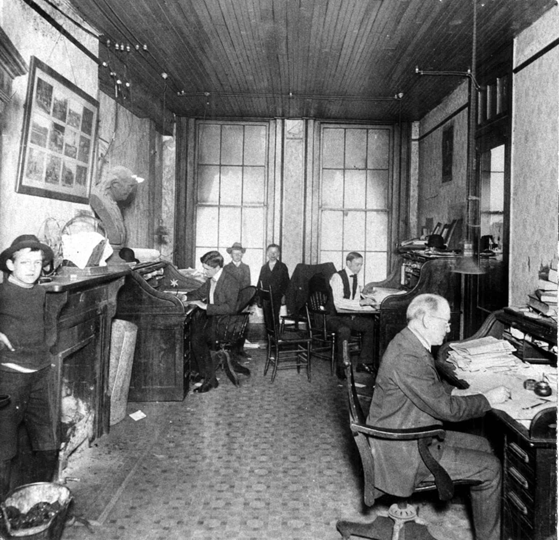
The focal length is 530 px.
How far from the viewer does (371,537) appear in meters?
2.85

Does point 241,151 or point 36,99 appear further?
point 241,151

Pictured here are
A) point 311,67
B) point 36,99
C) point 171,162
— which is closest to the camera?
point 36,99

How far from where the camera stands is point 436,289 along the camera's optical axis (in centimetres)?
609

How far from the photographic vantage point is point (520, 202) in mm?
4949

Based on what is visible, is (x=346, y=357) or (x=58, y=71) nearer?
(x=346, y=357)

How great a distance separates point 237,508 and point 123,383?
73.5 inches

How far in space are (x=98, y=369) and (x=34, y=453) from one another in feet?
3.20

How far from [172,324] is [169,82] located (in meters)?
3.43

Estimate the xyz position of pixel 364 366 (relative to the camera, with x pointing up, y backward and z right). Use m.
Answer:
(-1.17, -6.42, 1.02)

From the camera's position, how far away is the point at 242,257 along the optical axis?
30.6 ft

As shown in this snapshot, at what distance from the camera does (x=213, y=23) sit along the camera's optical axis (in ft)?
16.2

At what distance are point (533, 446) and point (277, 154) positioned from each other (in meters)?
7.38

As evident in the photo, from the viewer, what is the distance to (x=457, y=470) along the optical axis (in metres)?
2.66

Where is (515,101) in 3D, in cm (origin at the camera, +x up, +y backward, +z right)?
(162, -508, 226)

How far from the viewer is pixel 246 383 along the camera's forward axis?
5.93m

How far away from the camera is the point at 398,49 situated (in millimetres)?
5504

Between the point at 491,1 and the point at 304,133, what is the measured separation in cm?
489

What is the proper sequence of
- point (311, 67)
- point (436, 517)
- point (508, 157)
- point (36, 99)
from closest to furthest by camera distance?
point (436, 517)
point (36, 99)
point (508, 157)
point (311, 67)

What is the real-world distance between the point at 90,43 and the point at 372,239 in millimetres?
5610

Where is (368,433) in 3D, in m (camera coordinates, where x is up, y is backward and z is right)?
(-0.77, -2.49, 0.42)

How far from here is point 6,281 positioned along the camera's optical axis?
2.88 meters

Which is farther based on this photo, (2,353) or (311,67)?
(311,67)
